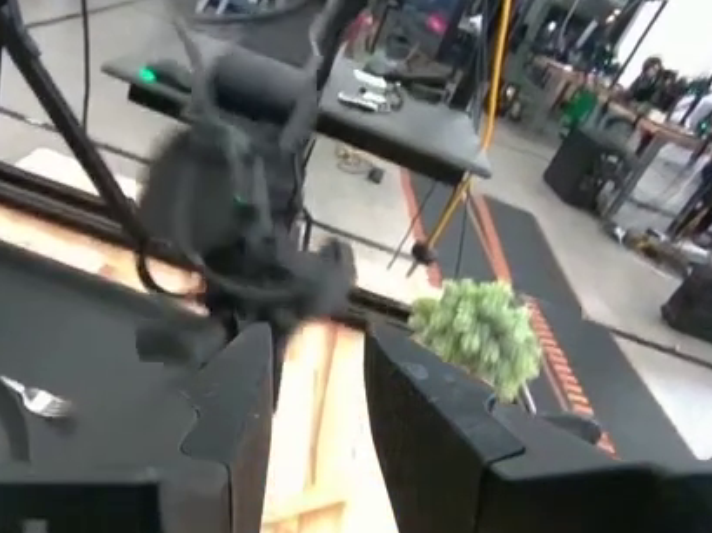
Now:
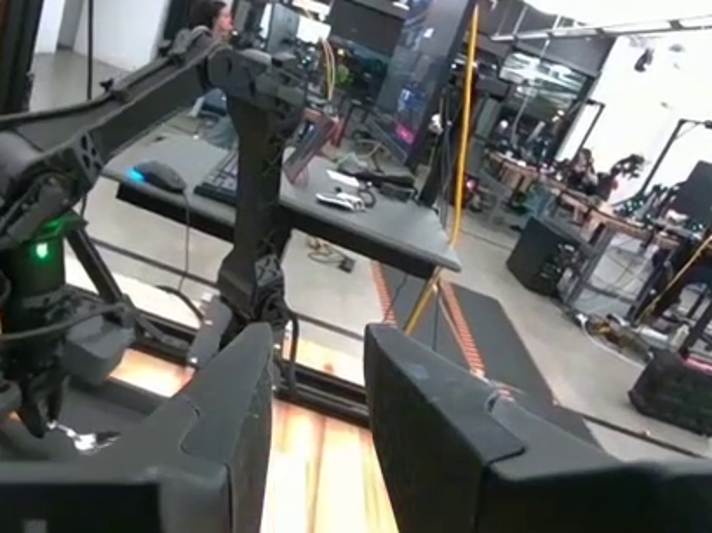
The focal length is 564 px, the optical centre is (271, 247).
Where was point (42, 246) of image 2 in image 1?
moved
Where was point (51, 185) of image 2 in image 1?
moved
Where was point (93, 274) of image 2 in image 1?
[94, 177]
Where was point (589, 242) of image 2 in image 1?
[635, 153]
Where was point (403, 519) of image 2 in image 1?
on the gripper
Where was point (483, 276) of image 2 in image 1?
[517, 187]
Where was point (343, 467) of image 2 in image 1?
[352, 375]
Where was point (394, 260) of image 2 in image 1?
[421, 165]
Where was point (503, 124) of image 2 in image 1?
[551, 26]
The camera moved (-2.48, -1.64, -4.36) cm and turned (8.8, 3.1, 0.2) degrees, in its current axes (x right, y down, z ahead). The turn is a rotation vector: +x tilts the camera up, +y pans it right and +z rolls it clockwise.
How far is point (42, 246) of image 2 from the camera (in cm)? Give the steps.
Match in image 1: it moved, so can't triangulate
Depth ≈ 43.9 cm
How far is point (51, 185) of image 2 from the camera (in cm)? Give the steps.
Match in image 1: it moved, so can't triangulate
Depth ≈ 41.2 cm
